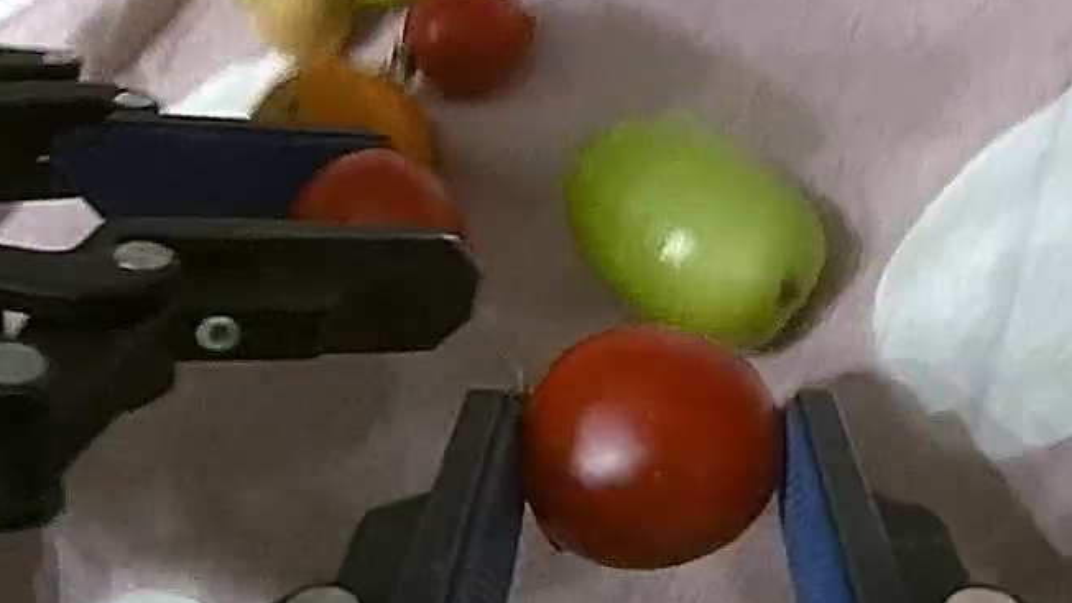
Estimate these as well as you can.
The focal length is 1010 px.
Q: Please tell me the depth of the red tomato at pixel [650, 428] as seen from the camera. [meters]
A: Roughly 0.109 meters from the viewpoint.
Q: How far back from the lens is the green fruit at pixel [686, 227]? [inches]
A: Approximately 6.7 inches.
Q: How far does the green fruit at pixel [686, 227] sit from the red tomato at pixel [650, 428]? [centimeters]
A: My estimate is 6.4 centimeters.
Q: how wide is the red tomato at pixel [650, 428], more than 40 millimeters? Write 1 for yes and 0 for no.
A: 0
